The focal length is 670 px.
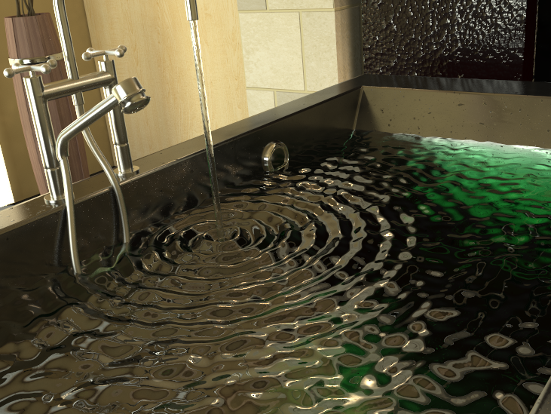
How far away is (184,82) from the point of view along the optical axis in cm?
350

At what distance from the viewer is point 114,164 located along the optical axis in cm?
410

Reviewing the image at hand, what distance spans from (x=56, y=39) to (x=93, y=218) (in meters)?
1.77

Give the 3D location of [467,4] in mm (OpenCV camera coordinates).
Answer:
(622, -654, 2165)

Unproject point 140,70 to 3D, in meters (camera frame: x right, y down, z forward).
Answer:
(-0.73, -0.74, 3.67)

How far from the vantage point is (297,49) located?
2.61m

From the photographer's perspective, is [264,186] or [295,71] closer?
[264,186]

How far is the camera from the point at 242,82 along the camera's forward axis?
326cm

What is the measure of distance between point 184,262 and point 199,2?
231 cm

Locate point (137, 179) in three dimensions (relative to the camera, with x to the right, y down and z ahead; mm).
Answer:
(-276, -56, 1346)

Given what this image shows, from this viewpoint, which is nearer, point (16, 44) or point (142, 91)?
point (142, 91)

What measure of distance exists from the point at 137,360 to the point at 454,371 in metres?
0.43

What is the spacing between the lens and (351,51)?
2585 mm

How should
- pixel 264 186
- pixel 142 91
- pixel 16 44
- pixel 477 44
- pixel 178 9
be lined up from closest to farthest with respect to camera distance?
pixel 142 91 → pixel 264 186 → pixel 477 44 → pixel 16 44 → pixel 178 9

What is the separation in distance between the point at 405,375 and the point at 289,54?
198 centimetres

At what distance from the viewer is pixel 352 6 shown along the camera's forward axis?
8.34 feet

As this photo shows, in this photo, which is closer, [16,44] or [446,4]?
[446,4]

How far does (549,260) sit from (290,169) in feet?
2.42

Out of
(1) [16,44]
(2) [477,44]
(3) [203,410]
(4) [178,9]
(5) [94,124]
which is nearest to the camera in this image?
(3) [203,410]

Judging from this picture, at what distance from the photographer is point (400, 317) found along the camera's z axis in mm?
974

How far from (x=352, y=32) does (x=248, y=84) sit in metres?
0.50

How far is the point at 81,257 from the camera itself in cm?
126

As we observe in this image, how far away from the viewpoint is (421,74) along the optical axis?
7.68ft
